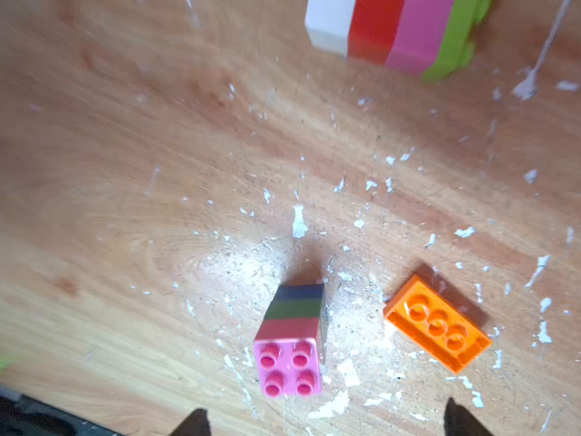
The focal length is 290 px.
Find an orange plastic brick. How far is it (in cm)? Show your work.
Pixel: (426, 317)
Edges: (420, 345), (453, 307)
Size in the image = √((453 - 420)² + (345 - 307)²) = 50 px
Actual size ≈ 3.2 cm
Distance from the camera = focal length · actual size / size in the image = 290 · 3.2 / 50 = 18.6 cm
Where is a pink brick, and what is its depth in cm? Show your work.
Pixel: (286, 344)
Edges: (255, 359), (317, 356)
Size in the image = √((317 - 255)² + (359 - 356)²) = 62 px
Actual size ≈ 3.1 cm
Distance from the camera = focal length · actual size / size in the image = 290 · 3.1 / 62 = 14.5 cm
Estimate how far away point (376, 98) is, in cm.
16.0
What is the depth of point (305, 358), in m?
0.147
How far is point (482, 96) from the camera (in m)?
0.157
